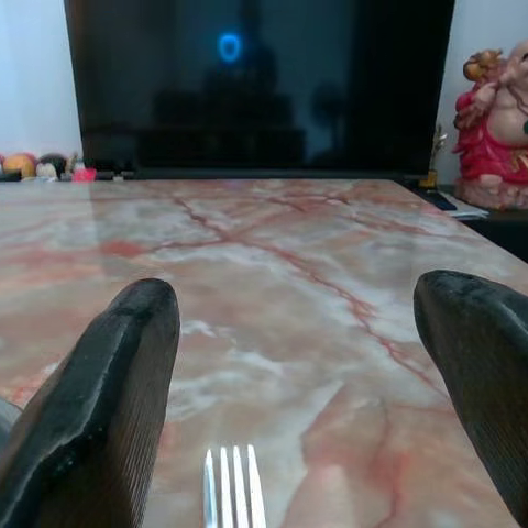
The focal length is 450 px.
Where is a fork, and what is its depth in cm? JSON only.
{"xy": [239, 498], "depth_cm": 19.1}
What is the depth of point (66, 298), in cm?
37.2
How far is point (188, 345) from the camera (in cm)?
30.5
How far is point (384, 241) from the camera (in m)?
0.506
